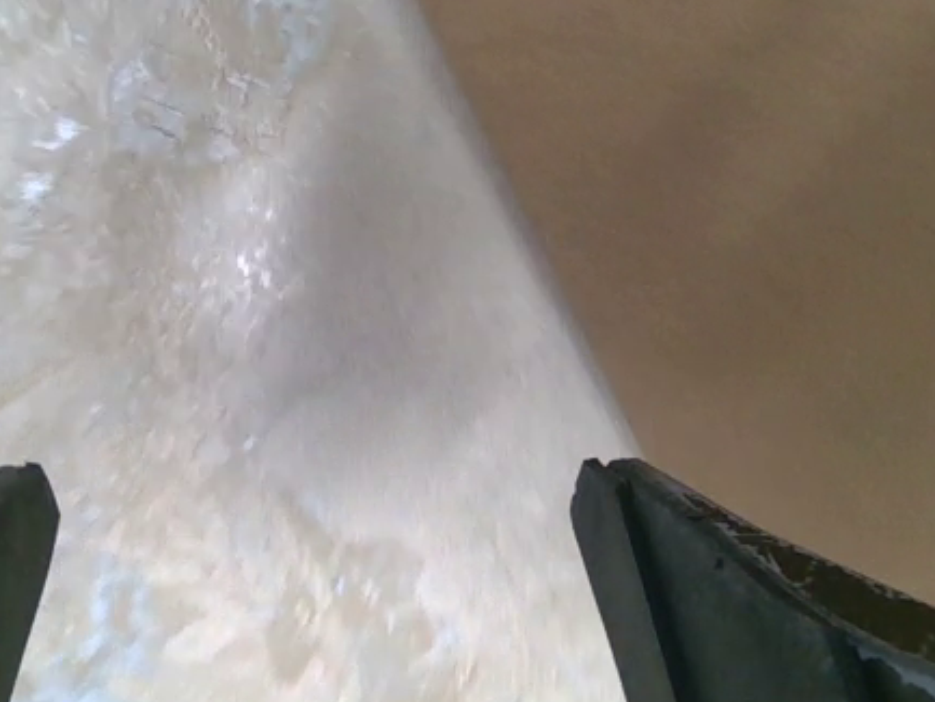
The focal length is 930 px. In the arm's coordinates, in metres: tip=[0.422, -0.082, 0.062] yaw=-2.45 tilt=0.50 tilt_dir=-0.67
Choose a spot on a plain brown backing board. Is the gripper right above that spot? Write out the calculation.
Plain brown backing board: pixel (856, 39)
Spot straight below the gripper: (351, 392)
Gap right in the picture ~ 0.084 m
Gap up in the picture ~ 0.068 m
Picture right, in the arm's axes = (cos(yaw), sin(yaw)) = (cos(-2.45), sin(-2.45)) = (-0.770, -0.638)
Picture up, in the arm's axes = (-sin(yaw), cos(yaw)) = (0.638, -0.770)
Move = gap right * picture right + gap up * picture up = 0.084 * (-0.770, -0.638) + 0.068 * (0.638, -0.770) = (-0.021, -0.106) m
New position = tip + move = (0.422, -0.082) + (-0.021, -0.106) = (0.401, -0.188) m
Distance to move = sqrt((-0.021)**2 + (-0.106)**2) = 0.108 m
Lined up (within 0.02 m)? 0.108 >= 0.02, so no
